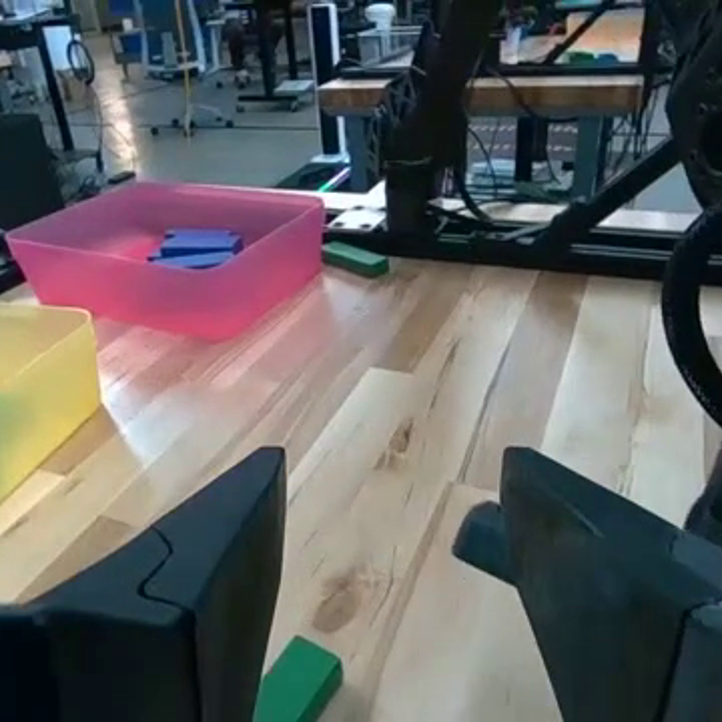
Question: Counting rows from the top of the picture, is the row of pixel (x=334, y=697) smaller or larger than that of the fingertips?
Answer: larger

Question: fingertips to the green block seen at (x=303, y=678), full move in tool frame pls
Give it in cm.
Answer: left 3 centimetres; down 15 centimetres; forward 11 centimetres

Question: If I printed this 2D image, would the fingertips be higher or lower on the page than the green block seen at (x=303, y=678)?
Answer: higher

